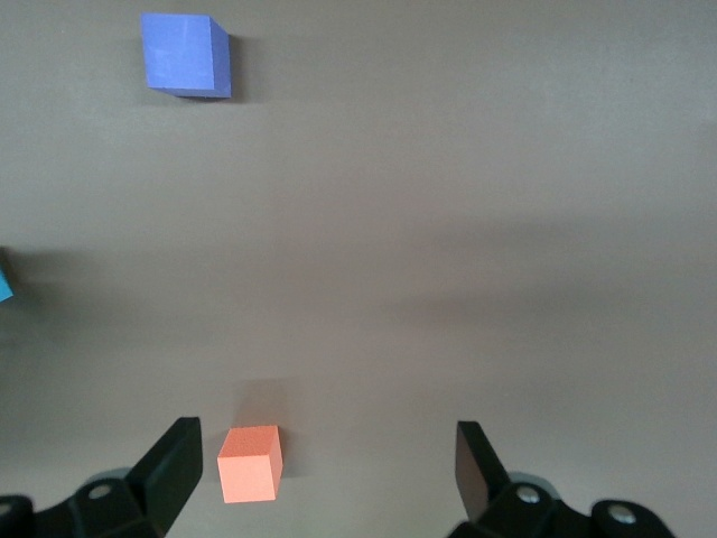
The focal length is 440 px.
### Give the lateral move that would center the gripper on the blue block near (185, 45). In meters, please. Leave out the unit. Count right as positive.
-0.141

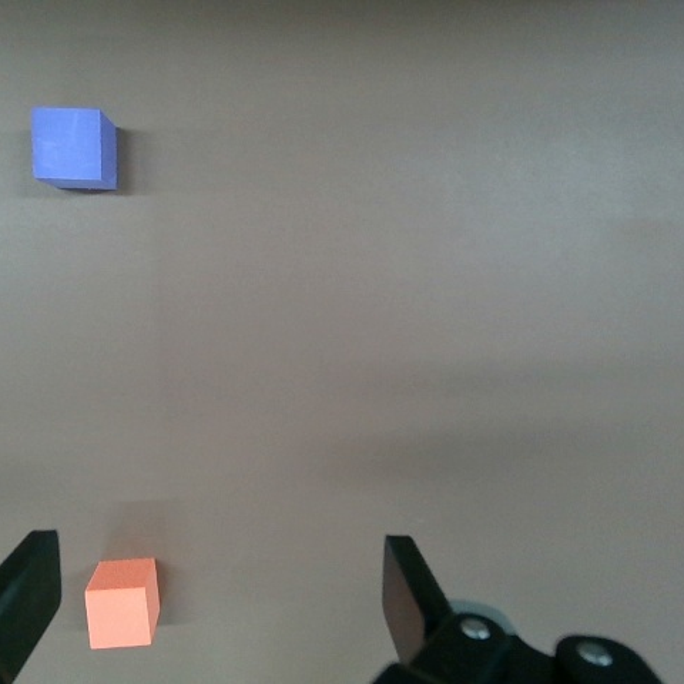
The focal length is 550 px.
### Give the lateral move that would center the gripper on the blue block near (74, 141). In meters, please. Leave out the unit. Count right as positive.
-0.150

